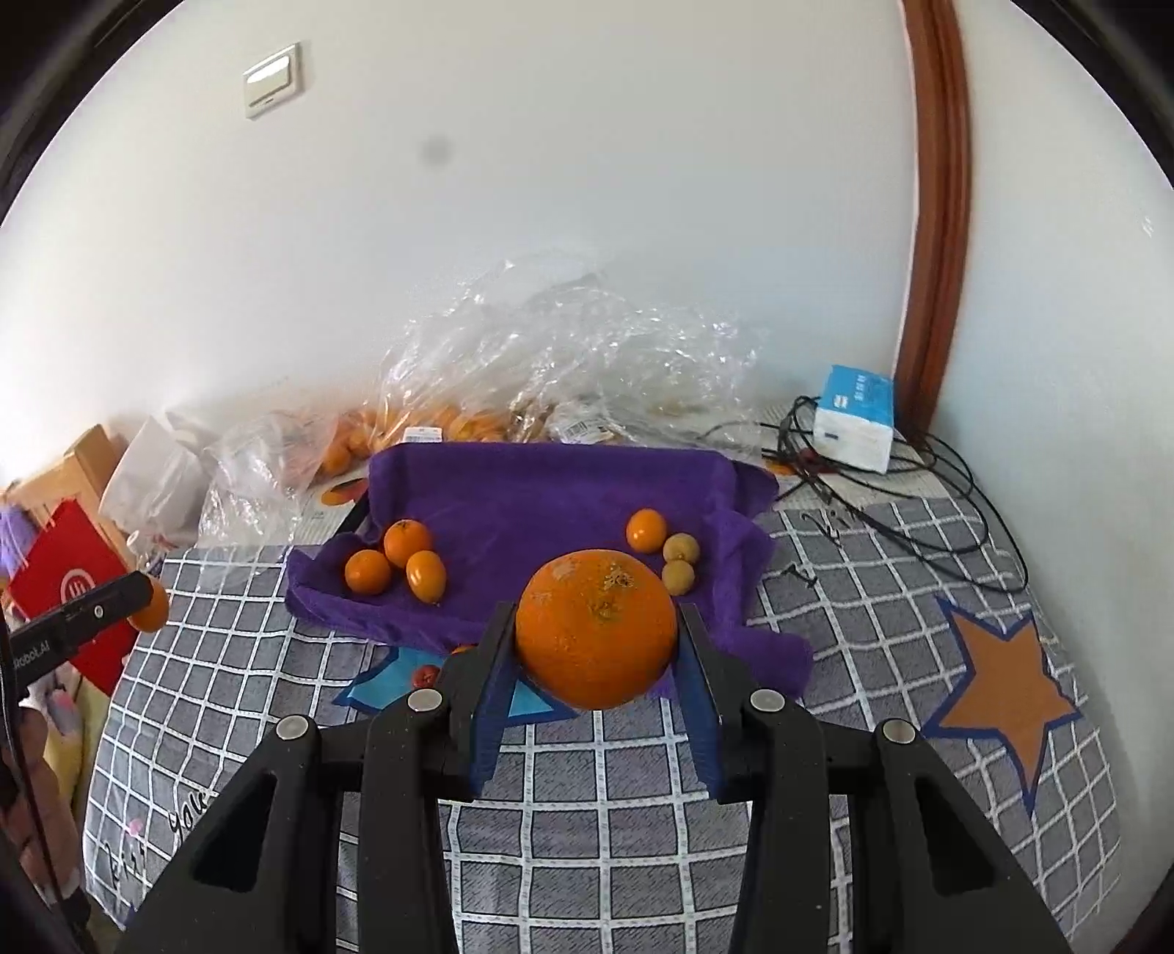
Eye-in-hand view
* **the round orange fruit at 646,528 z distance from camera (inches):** 13.6
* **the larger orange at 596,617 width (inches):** 1.5
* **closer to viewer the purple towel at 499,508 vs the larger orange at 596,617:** larger orange
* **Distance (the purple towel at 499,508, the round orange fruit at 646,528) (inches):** 5.7
